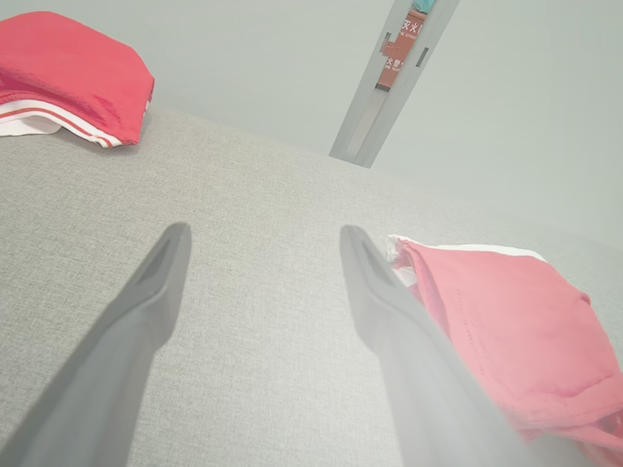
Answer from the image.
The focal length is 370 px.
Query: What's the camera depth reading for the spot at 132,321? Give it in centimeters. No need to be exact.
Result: approx. 7 cm
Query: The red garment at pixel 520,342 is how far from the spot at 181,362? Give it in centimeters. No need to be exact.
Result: approx. 19 cm
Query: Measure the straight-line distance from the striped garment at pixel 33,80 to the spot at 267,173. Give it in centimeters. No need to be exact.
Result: approx. 22 cm
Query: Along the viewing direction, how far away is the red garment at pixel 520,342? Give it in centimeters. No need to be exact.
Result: approx. 23 cm
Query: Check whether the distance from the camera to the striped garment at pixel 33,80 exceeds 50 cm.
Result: nope
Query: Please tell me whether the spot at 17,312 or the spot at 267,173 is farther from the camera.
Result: the spot at 267,173
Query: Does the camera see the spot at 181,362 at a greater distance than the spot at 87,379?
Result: yep
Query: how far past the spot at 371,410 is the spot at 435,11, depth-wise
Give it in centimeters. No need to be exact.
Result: approx. 43 cm
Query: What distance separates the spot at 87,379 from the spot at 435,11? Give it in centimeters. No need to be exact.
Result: approx. 76 cm
